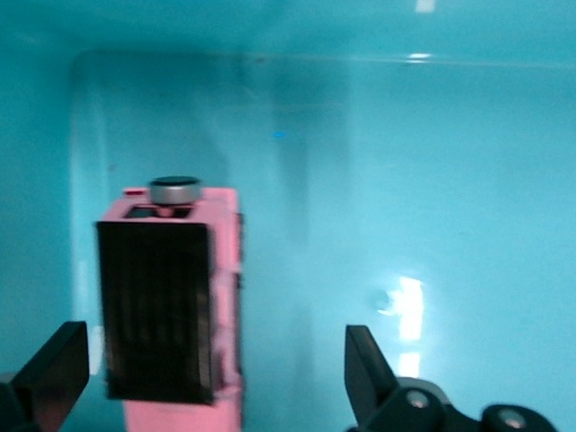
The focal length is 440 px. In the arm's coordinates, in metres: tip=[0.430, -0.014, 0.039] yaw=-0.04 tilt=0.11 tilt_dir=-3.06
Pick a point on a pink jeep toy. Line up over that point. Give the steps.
Pink jeep toy: at (180, 315)
Going straight down, the gripper lands at: (220, 334)
Error right in the image: about -0.009 m
Error up in the image: about 0.018 m
Image right, in the arm's axes = (cos(yaw), sin(yaw)) = (cos(-0.04), sin(-0.04)) = (0.999, -0.040)
Image up, in the arm's axes = (-sin(yaw), cos(yaw)) = (0.040, 0.999)
Move = error right * image right + error up * image up = -0.009 * (0.999, -0.040) + 0.018 * (0.040, 0.999) = (-0.008, 0.018) m
Target = tip + move = (0.430, -0.014) + (-0.008, 0.018) = (0.422, 0.004) m
Length of the move = sqrt((-0.008)^2 + 0.018^2) = 0.01970 m
Lined up before moving (within 0.02 m)? 0.01970 < 0.02, so yes
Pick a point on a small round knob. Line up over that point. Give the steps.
Small round knob: at (175, 190)
Going straight down, the gripper lands at: (220, 334)
Error right in the image: about -0.013 m
Error up in the image: about 0.056 m
Image right, in the arm's axes = (cos(yaw), sin(yaw)) = (cos(-0.04), sin(-0.04)) = (0.999, -0.040)
Image up, in the arm's axes = (-sin(yaw), cos(yaw)) = (0.040, 0.999)
Move = error right * image right + error up * image up = -0.013 * (0.999, -0.040) + 0.056 * (0.040, 0.999) = (-0.011, 0.056) m
Target = tip + move = (0.430, -0.014) + (-0.011, 0.056) = (0.419, 0.042) m
Length of the move = sqrt((-0.011)^2 + 0.056^2) = 0.057 m
Lined up before moving (within 0.02 m)? 0.057 >= 0.02, so no
